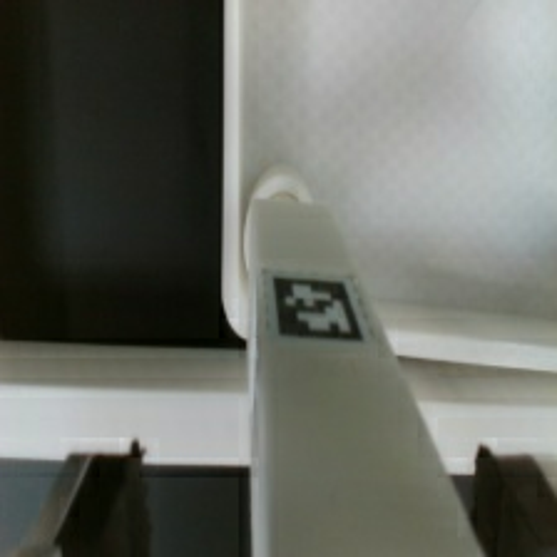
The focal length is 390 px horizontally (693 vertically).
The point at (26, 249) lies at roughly 8 inches from the camera.
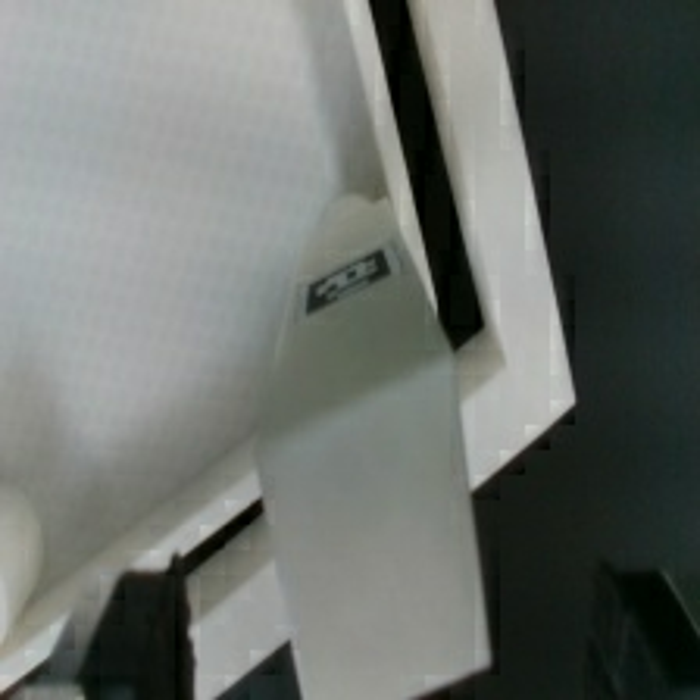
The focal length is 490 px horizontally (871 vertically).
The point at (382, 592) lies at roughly 3 inches from the camera.
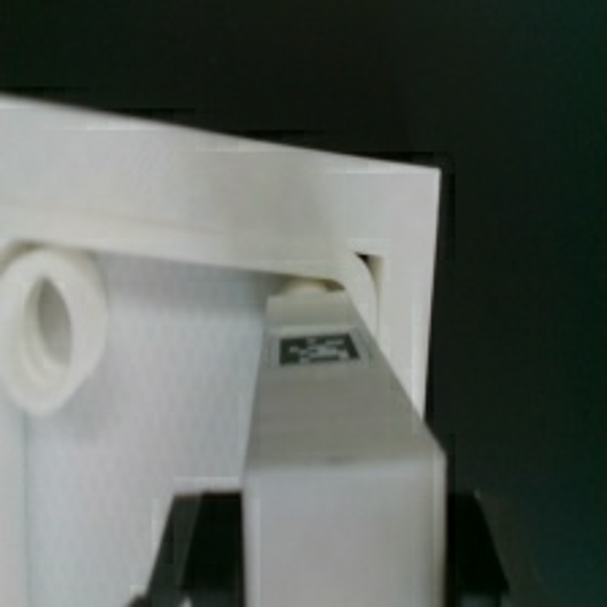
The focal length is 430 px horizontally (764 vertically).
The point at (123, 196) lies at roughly 6 inches from the camera.
